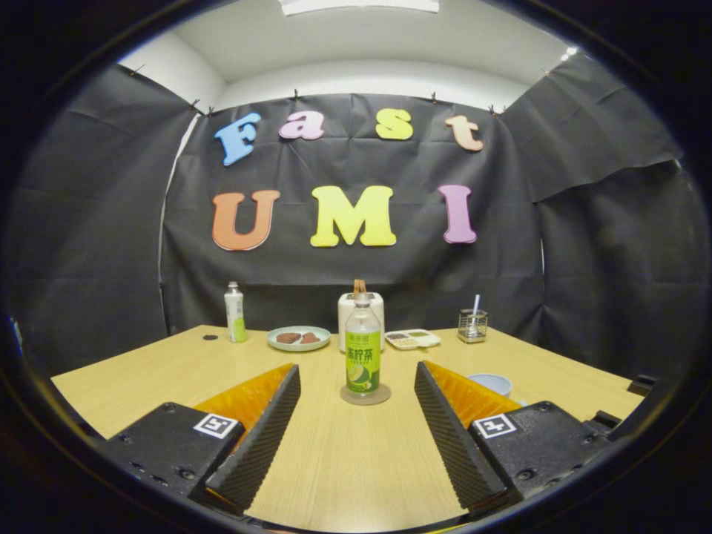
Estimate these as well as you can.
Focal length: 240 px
The spot at pixel (446,290) is at a depth of 914 millimeters.
The spot at pixel (435,259) is at a depth of 914 millimeters.
The depth at the spot at pixel (318,410) is 304 millimeters.
In camera coordinates, the spot at pixel (331,255) has a depth of 906 millimeters.
